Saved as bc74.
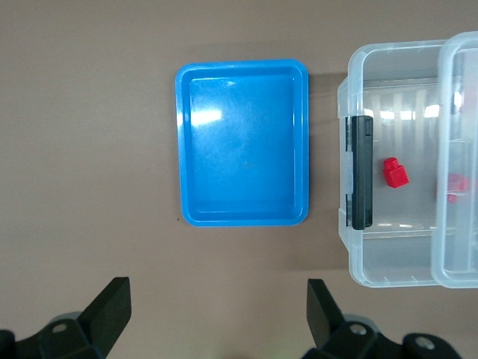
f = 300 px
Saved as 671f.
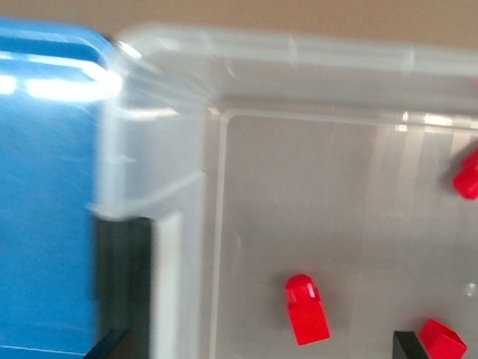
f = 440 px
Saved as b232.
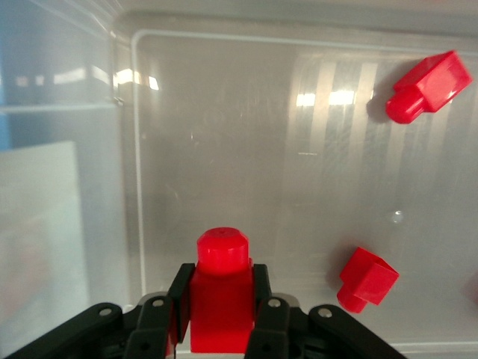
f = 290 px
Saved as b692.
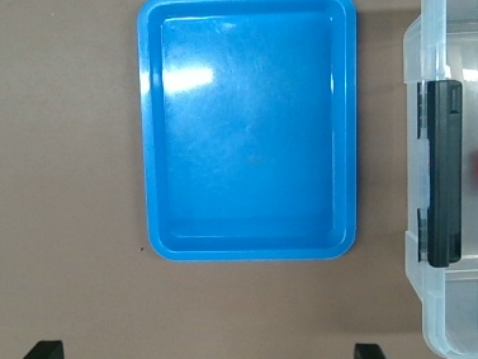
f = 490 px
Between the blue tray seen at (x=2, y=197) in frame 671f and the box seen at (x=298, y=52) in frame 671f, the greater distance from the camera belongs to the blue tray.
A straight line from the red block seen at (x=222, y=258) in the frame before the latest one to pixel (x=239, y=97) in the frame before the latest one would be 14.9 cm long.
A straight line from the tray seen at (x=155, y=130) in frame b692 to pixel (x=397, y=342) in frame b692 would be 43.3 cm long.
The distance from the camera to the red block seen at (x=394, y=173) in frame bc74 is 60.0 cm.
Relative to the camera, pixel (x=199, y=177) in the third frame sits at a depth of 25.8 cm.
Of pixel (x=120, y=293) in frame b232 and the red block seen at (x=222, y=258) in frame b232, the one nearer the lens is the red block seen at (x=222, y=258) in frame b232.
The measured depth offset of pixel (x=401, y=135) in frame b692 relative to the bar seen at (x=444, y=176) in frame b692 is 17.2 cm.
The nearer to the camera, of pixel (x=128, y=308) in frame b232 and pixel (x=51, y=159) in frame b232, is pixel (x=51, y=159) in frame b232.
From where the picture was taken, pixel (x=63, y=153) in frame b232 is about 24.8 cm away.
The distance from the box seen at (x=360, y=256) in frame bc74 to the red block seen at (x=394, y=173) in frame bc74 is 21.0 cm.
